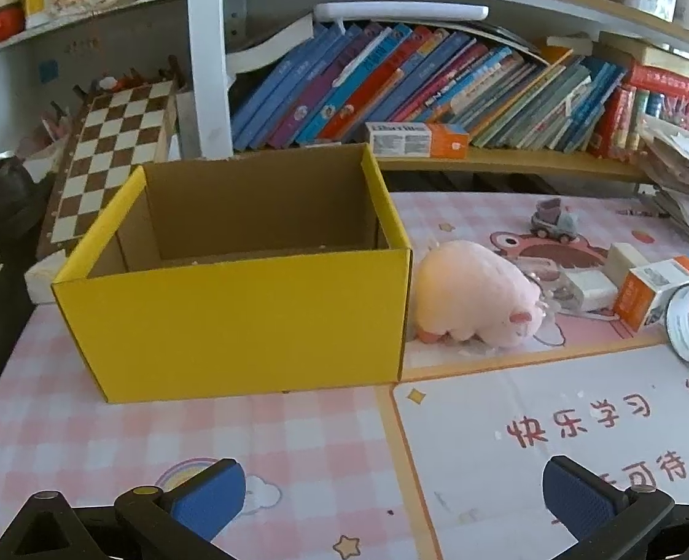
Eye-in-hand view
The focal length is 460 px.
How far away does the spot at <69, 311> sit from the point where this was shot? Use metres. 0.274 metres
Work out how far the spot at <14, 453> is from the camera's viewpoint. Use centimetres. 28.3 centimetres
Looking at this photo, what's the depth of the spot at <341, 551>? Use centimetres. 23.3 centimetres
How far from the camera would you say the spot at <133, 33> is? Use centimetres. 70.3 centimetres
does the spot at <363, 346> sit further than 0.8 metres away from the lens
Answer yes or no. no
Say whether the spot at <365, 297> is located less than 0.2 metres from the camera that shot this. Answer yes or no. no
